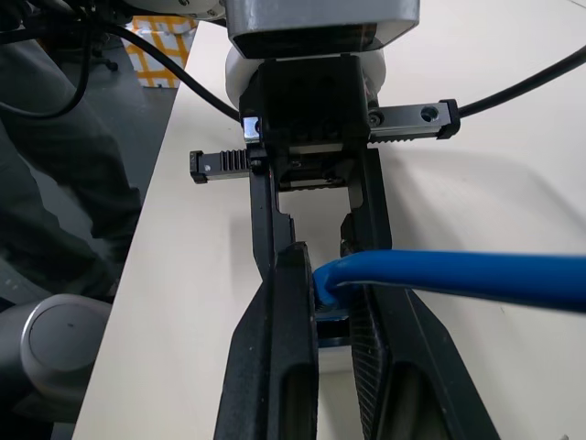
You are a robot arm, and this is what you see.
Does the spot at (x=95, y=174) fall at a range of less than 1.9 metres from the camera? yes
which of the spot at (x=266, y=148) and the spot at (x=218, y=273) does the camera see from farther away the spot at (x=218, y=273)
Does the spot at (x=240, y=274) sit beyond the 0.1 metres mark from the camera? yes
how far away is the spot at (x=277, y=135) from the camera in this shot approx. 0.12 metres
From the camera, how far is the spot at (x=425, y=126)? approx. 0.13 metres
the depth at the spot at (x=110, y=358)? approx. 0.16 metres
